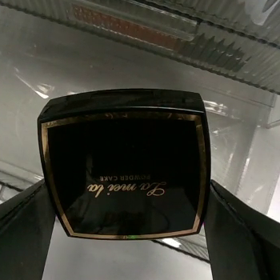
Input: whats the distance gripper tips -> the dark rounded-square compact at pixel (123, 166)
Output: Distance from the claw tips to the dark rounded-square compact at pixel (123, 166) is estimated at 2.6cm.
